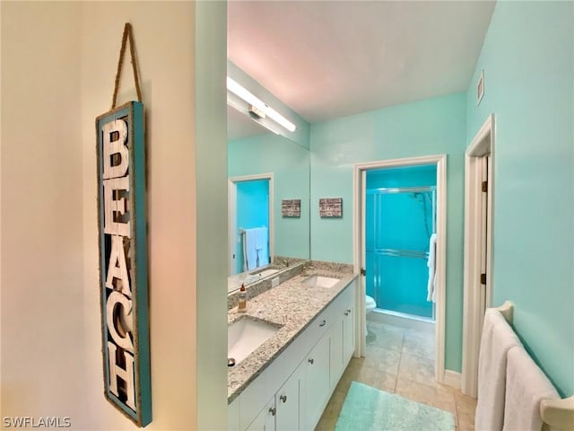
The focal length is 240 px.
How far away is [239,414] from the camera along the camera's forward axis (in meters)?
0.87

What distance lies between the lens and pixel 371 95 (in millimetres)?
2055

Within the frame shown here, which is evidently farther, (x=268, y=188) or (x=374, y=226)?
(x=374, y=226)

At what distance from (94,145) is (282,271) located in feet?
5.78

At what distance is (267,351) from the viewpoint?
1.06 meters

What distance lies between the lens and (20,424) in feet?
2.80

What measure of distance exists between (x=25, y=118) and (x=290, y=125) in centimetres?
178

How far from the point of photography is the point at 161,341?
2.13 ft

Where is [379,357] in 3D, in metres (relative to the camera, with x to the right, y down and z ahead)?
(0.98, 1.50, 2.48)

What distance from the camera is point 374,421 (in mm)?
1687

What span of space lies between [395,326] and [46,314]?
3.56 meters

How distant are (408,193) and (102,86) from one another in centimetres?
403

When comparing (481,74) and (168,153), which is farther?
(481,74)

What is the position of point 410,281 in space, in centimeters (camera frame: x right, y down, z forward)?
(202, 108, 386)

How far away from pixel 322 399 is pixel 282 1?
7.78 feet

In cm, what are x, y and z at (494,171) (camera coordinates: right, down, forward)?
(104, -22, 118)

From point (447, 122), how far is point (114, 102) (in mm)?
2364

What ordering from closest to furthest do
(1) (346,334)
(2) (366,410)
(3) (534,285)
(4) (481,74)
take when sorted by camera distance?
(3) (534,285) → (4) (481,74) → (2) (366,410) → (1) (346,334)

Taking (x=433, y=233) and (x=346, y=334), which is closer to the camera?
(x=346, y=334)

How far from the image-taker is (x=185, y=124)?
578mm

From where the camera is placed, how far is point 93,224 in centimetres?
82

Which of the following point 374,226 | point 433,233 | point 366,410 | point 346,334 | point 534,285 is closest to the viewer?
point 534,285

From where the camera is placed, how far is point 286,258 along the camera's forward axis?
241 cm
